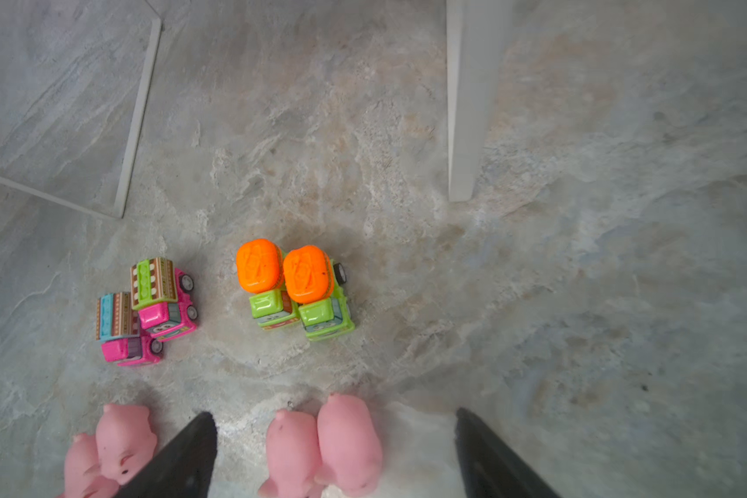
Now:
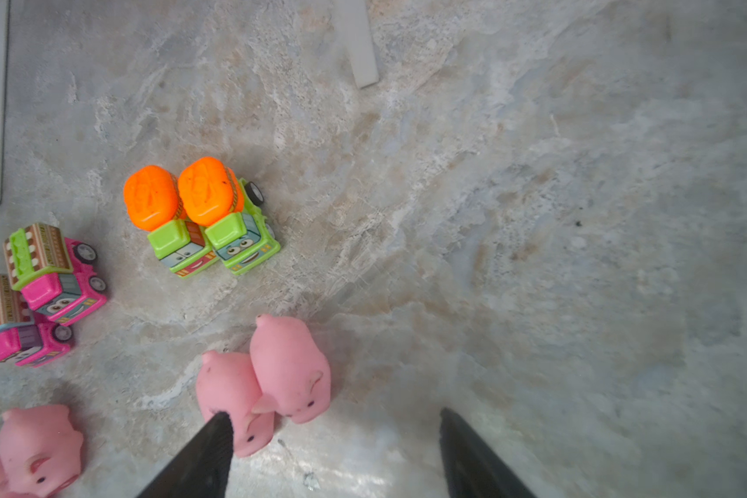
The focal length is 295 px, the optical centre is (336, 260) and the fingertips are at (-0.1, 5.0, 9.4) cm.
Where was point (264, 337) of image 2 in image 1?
[332, 414]
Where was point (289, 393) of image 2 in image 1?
[347, 472]
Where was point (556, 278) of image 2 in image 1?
[613, 433]
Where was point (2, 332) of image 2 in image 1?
[117, 340]
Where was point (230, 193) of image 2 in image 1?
[326, 282]
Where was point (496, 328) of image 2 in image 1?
[544, 463]
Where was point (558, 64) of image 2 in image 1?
[649, 228]
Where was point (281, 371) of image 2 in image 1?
[343, 450]
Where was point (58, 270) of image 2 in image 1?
[168, 300]
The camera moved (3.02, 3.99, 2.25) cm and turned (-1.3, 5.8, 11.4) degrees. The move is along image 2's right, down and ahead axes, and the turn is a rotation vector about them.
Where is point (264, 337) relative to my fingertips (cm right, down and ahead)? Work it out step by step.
Match in image 1: (332, 414)
Lens distortion: small, but non-square pixels can throw off triangulation
Depth ≈ 13.3 cm
Right of the camera ≈ -3.3 cm
Down from the camera ≈ 3.3 cm
Offset = (right, down, depth) - fingertips = (-3.3, 3.3, 13.3) - (-0.1, 5.0, 9.4) = (-3.2, -1.7, 3.9) cm
Between the fingers? no
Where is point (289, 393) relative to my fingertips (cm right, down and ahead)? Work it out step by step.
Match in image 1: (347, 472)
Lens distortion: small
With the camera's turn undone = (347, 472) rotated by (1.3, -5.8, -11.4) degrees = (358, 458)
Shift in x = 358 - 289 = 69 px
Pixels from centre = 358 - 336 = 22 px
Depth = (focal length * move right - pixels from centre * move ahead) / shift = (295 * 3.02 - 22 * 2.25) / 69 = (890.9 - 49.5) / 69 = 841.4 / 69 = 12.2 cm
Right of the camera ≈ -1.9 cm
Down from the camera ≈ 5.2 cm
Offset = (right, down, depth) - fingertips = (-1.9, 5.2, 12.2) - (-0.1, 5.0, 9.4) = (-1.8, 0.2, 2.8) cm
Between the fingers? no
